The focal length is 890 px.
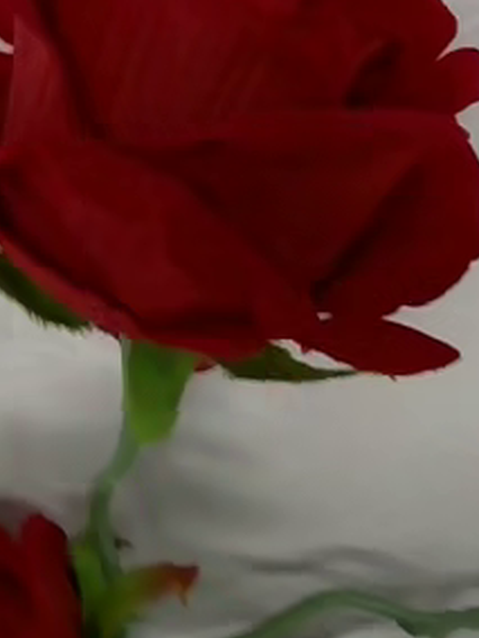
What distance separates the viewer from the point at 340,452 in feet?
0.687

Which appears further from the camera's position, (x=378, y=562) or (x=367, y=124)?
(x=378, y=562)

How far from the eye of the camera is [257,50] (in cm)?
10.4

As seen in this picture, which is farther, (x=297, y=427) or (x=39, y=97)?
(x=297, y=427)

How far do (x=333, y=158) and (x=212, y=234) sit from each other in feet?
0.061

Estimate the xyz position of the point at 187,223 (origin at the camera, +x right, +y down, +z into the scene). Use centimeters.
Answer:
(-0.6, -1.2, 10.9)

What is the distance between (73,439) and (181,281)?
0.110 metres

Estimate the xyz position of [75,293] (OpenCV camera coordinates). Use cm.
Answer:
(-2.2, -0.4, 11.7)

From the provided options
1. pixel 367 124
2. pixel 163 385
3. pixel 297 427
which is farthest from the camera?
pixel 297 427

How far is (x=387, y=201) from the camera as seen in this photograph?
4.87 inches

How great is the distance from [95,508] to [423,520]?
0.080 m

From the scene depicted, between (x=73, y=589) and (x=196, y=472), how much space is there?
40mm

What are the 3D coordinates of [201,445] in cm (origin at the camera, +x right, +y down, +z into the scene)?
(-0.9, 3.0, 21.1)

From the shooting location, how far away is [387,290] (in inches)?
5.17

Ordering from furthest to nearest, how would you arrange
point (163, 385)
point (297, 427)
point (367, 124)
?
1. point (297, 427)
2. point (163, 385)
3. point (367, 124)

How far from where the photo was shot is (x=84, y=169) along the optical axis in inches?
4.19

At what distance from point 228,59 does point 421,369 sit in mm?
53

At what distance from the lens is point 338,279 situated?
0.131 meters

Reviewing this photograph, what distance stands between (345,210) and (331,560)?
132mm

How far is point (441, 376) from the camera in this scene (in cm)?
19.7

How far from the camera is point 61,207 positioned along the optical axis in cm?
11.1

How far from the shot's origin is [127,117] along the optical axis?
11.0 cm
